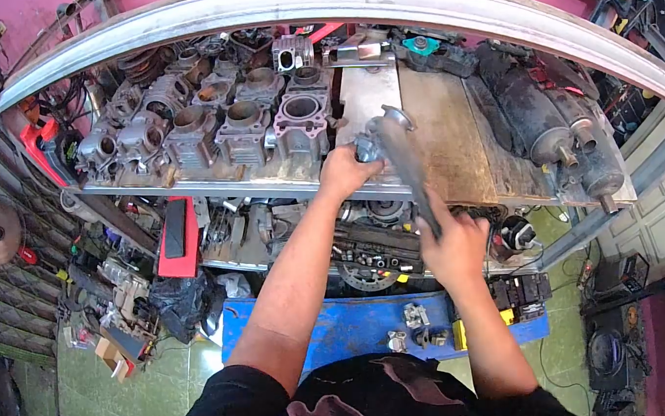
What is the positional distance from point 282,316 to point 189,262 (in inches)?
32.19

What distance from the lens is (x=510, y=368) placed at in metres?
0.32

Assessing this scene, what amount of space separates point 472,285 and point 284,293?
253 mm

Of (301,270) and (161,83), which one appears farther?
(161,83)

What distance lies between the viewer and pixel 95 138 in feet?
1.80

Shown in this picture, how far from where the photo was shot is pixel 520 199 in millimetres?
531

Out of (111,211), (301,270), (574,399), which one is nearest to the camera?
(301,270)

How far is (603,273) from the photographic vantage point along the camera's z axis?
1.25 meters

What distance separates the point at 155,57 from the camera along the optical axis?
71.1 centimetres

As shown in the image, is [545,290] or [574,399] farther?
[574,399]

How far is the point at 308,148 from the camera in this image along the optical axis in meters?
0.57

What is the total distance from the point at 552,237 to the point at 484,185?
1376 mm

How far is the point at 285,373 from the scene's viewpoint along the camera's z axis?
0.32 meters

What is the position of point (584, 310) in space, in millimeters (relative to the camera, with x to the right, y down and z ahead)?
(1416, 591, 1195)

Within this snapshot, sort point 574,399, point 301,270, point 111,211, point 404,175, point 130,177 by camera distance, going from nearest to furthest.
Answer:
point 301,270, point 404,175, point 130,177, point 111,211, point 574,399

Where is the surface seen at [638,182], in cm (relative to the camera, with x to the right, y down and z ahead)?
(84.4, -7.5, 50.8)

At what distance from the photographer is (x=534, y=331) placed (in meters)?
0.89

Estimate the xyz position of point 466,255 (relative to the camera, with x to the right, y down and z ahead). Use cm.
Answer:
(17.6, 6.3, 36.9)

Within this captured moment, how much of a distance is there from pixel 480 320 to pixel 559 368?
1.46 meters

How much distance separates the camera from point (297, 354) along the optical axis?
1.176ft

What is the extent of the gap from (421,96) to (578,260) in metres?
1.59

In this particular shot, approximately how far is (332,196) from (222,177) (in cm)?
24.2

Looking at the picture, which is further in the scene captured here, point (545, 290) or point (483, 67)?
point (545, 290)
